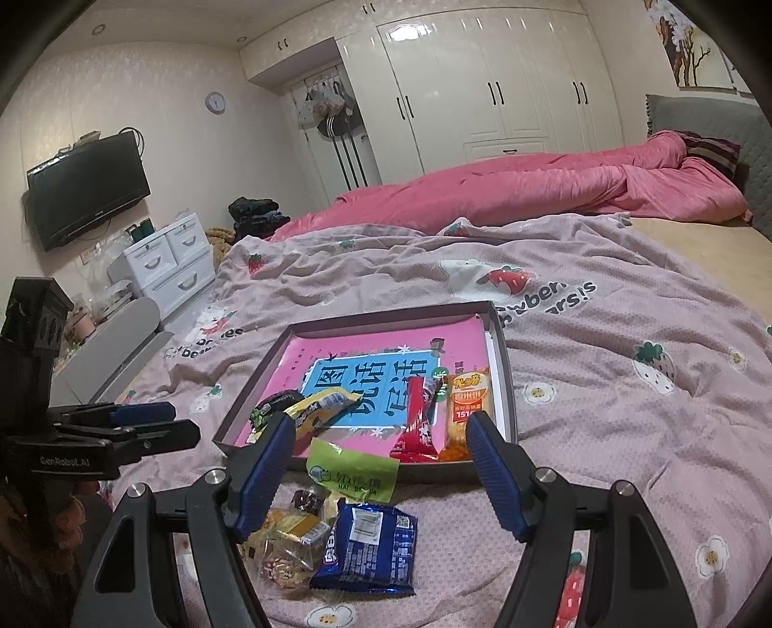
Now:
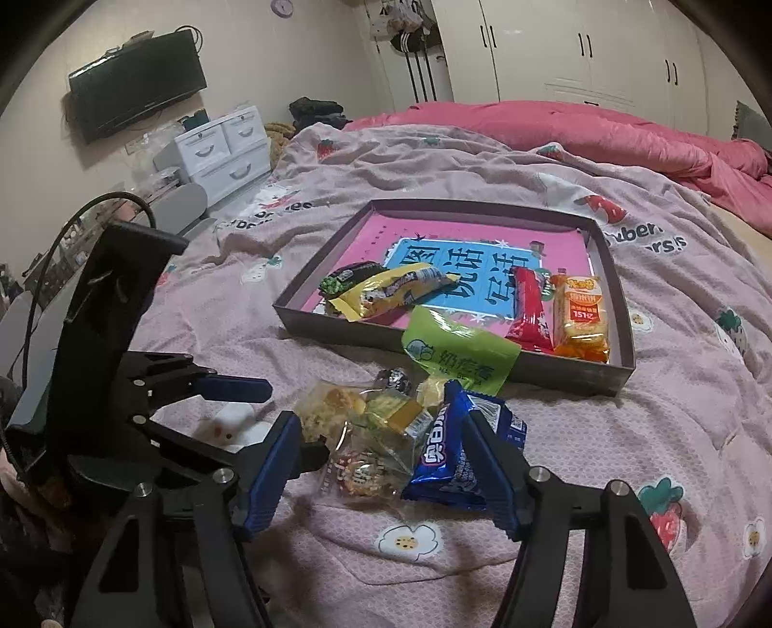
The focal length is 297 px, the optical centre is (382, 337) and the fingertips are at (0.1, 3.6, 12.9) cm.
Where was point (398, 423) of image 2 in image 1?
[296, 534]
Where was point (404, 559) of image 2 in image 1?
out of view
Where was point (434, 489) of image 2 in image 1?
[334, 580]
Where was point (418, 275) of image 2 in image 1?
[321, 404]
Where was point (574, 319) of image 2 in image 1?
[457, 420]
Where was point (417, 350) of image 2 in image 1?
[317, 474]
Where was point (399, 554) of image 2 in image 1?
[322, 627]
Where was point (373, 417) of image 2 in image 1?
[277, 532]
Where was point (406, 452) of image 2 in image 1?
[306, 555]
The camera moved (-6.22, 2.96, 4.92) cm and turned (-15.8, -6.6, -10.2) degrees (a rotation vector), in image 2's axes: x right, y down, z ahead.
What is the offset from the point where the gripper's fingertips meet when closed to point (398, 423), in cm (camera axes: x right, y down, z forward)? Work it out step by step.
Same point in image 1: (296, 534)
Lens distortion: too large to triangulate
Depth by eye: about 14.1 cm
Right of the camera = (x - centre x) * depth / focal length = (398 - 382) * 14.1 / 297 = 0.8 cm
Down from the camera = (y - centre y) * depth / focal length = (423 - 337) * 14.1 / 297 = 4.1 cm
From the fingertips = (right, down, depth) - fingertips = (0.8, 4.1, 14.1) - (0.1, 3.6, 12.9) = (0.7, 0.5, 1.2) cm
Would the fingertips close on that exact spot? maybe
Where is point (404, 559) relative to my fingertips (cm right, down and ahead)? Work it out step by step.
Same point in image 1: out of view, so can't triangulate
Depth by eye: about 12.7 cm
Right of the camera: about 1.2 cm
Down from the camera: about 11.9 cm
From the fingertips = (right, down, depth) - fingertips = (1.2, 11.9, 12.7) - (0.1, 3.6, 12.9) = (1.1, 8.3, -0.2) cm
Would the fingertips close on that exact spot? no
